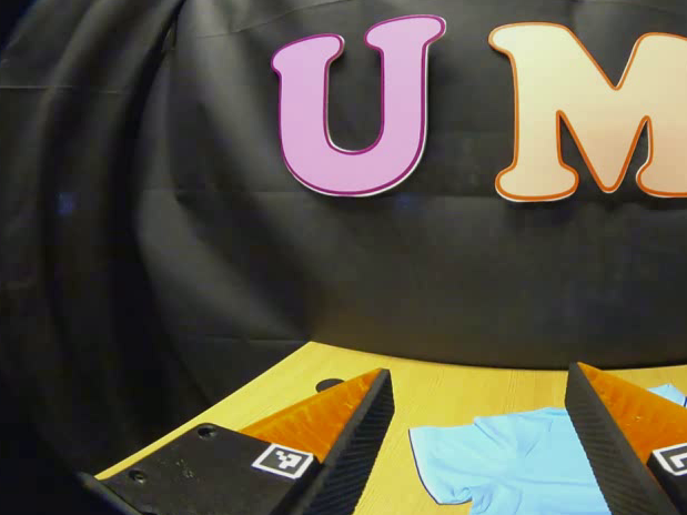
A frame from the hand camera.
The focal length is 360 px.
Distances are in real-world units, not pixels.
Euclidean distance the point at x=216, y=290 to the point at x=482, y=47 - 696 mm
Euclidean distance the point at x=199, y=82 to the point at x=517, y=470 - 924 mm
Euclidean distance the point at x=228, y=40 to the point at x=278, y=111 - 285 mm
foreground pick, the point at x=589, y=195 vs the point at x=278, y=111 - the point at x=589, y=195
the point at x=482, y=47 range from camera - 394 mm
